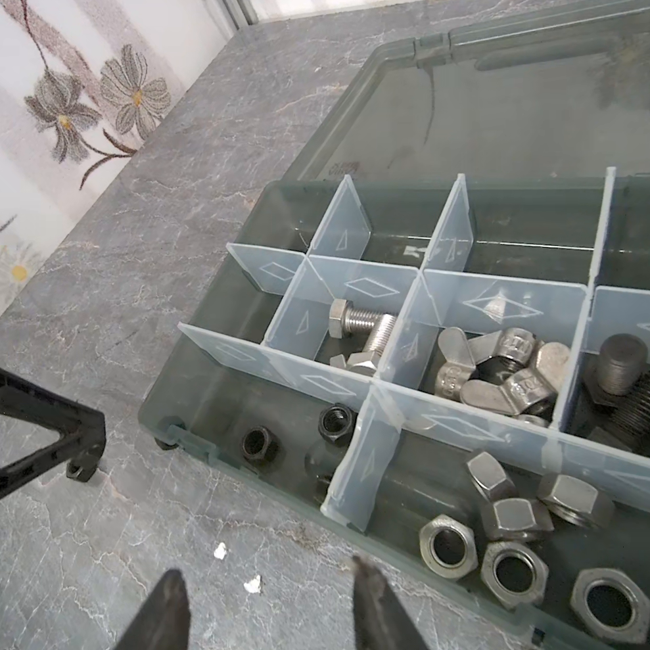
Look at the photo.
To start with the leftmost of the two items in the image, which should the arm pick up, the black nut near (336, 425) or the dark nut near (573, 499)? The black nut.
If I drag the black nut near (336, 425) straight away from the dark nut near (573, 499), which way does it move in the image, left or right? Left.
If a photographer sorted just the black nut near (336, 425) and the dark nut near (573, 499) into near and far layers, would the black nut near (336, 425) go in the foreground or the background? The background.
